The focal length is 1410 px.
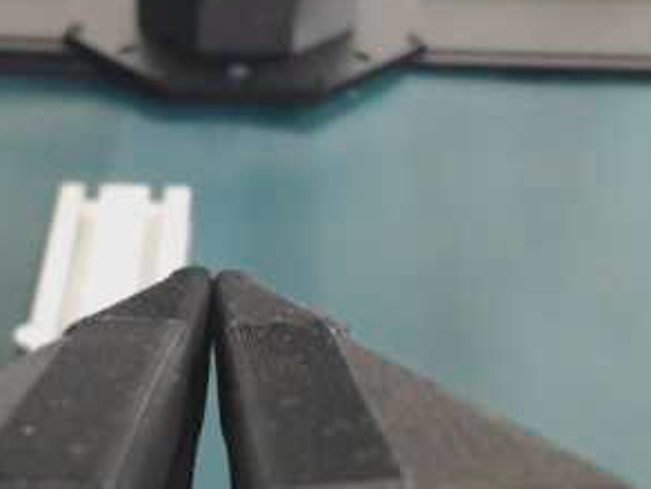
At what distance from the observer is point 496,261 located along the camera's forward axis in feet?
2.153

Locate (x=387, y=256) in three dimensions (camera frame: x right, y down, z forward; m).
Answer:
(0.029, 0.006, 0.656)

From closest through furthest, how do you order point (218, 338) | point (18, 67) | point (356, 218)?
point (218, 338)
point (356, 218)
point (18, 67)

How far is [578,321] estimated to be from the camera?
62.0 centimetres

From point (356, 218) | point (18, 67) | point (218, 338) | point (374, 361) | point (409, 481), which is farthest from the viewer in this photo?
point (18, 67)

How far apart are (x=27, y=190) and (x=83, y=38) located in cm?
13.9

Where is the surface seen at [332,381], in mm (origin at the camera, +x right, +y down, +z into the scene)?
(1, 12, 120)

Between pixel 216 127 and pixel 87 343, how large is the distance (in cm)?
62.3

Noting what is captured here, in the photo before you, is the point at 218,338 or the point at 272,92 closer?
the point at 218,338

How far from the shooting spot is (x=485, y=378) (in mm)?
584

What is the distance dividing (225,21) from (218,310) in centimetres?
62.1

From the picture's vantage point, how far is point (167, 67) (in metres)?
0.772

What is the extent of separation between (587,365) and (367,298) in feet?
0.327

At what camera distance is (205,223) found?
0.671 m

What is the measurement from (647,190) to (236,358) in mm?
612

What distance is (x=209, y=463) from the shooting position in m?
0.532

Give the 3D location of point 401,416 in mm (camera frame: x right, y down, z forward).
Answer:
(6, 14, 112)

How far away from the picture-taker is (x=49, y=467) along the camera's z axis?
3.92 inches

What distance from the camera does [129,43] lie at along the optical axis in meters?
0.792

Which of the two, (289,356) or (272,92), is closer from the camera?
(289,356)

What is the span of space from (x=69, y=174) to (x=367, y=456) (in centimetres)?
61.8

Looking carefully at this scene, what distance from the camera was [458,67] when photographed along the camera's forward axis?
2.685 ft

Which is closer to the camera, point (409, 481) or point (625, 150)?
point (409, 481)
